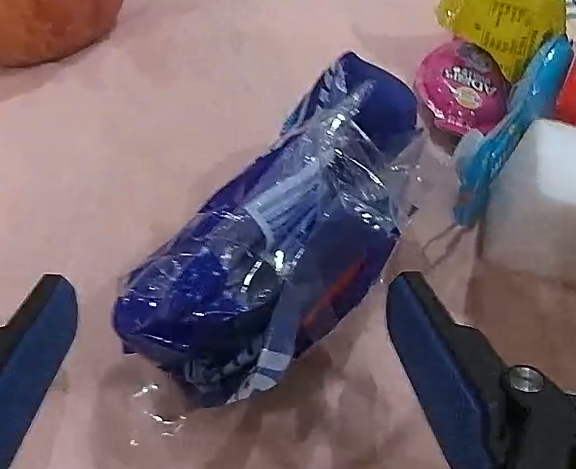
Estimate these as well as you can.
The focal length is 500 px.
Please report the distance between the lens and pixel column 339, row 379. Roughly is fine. About 14 centimetres
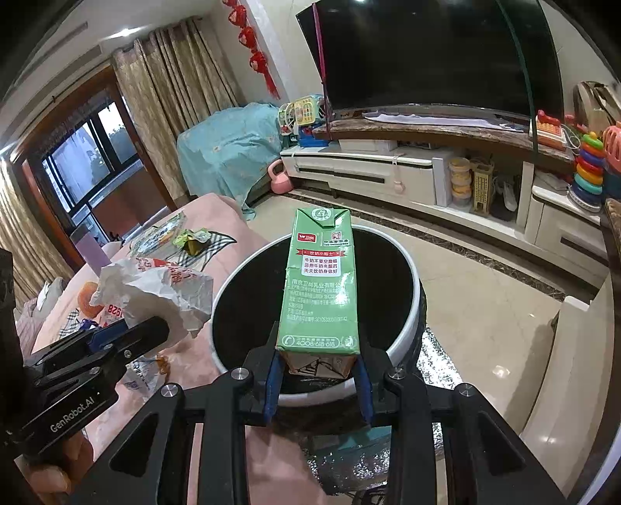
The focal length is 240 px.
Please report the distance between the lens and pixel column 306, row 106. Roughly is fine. About 125 centimetres
